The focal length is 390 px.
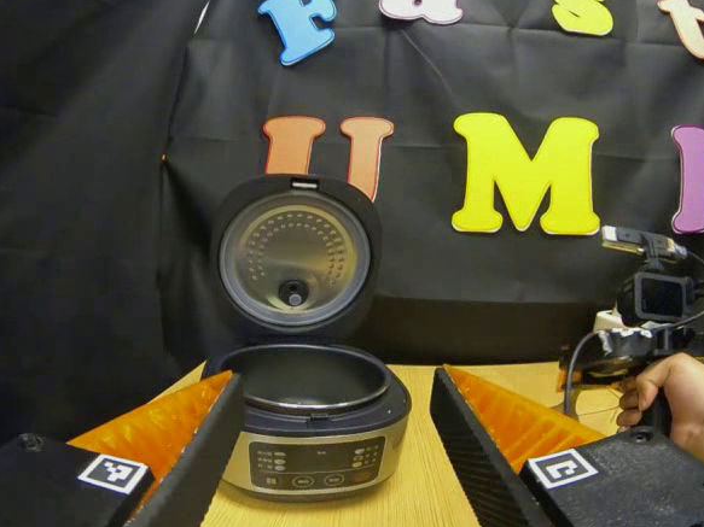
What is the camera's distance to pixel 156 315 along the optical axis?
0.893 meters

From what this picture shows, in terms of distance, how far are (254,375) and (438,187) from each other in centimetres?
56.4

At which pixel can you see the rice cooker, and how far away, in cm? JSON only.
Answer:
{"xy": [312, 434], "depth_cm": 28.0}

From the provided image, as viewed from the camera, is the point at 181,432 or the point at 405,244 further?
the point at 405,244

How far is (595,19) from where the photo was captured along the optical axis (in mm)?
617

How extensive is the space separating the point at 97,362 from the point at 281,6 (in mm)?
1217

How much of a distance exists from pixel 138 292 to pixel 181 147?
43.1 centimetres

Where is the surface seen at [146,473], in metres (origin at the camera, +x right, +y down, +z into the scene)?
(-0.048, 0.061, 0.070)

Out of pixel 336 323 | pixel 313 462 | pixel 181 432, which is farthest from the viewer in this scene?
pixel 336 323

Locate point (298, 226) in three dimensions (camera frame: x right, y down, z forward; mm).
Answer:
(-65, -51, 461)

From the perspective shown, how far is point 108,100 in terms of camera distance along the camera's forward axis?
69.8cm

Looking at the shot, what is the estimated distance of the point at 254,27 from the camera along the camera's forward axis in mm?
891

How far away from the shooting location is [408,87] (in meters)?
0.776

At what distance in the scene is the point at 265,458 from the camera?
0.897 feet

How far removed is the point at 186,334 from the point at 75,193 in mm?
484

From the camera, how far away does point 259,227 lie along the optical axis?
1.478 feet

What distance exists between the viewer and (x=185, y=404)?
0.119 meters
